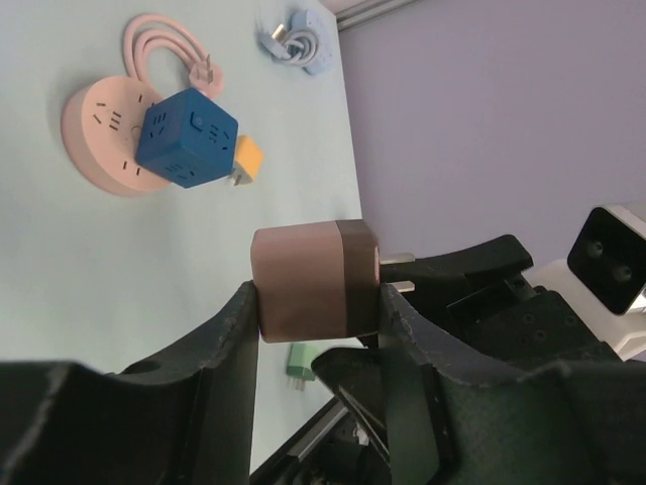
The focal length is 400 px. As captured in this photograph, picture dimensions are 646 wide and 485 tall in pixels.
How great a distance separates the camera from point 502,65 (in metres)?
0.699

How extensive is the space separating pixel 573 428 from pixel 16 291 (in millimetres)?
342

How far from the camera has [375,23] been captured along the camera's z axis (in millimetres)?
794

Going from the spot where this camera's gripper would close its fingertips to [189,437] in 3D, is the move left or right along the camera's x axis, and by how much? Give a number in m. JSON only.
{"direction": "left", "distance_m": 0.021}

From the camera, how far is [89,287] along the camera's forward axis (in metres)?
0.321

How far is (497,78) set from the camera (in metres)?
0.706

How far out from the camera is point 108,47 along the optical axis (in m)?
0.355

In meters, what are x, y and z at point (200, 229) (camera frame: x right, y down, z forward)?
(-0.138, -0.017, 0.432)

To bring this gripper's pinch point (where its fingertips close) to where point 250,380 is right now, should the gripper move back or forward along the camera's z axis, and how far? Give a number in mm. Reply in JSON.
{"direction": "back", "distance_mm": 33}

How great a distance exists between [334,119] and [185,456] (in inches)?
28.81

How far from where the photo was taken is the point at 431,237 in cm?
80.3

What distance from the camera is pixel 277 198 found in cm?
56.3

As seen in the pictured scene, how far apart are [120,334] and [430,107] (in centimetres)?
67.1

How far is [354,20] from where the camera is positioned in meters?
0.799

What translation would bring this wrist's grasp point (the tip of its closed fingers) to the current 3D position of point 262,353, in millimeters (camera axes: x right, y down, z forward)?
(-80, 120, 356)

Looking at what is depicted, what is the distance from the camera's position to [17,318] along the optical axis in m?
0.276

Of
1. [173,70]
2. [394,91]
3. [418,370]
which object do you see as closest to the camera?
[418,370]

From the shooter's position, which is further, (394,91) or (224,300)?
(394,91)

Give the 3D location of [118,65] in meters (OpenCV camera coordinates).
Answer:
(-0.193, -0.167, 0.362)

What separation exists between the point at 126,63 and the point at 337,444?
564 millimetres

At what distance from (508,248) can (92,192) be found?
322mm

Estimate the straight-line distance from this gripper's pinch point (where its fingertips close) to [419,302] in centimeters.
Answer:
6.6

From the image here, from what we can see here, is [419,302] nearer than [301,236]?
No

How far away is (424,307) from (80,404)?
172mm

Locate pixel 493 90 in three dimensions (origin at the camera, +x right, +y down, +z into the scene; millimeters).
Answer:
(303, -282, 712)

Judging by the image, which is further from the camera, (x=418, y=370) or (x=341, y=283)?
(x=341, y=283)

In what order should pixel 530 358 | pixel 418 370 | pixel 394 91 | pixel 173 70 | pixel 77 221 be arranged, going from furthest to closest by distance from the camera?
pixel 394 91 > pixel 173 70 > pixel 77 221 > pixel 530 358 > pixel 418 370
